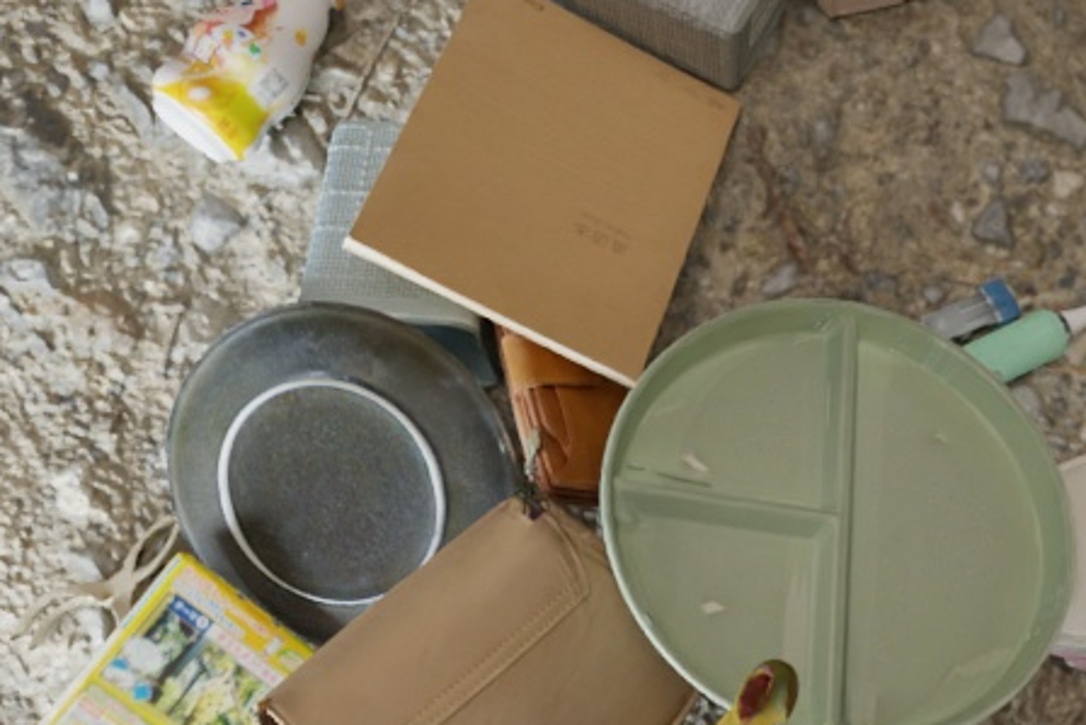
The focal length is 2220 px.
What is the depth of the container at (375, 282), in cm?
111.2
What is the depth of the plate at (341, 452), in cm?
106.8
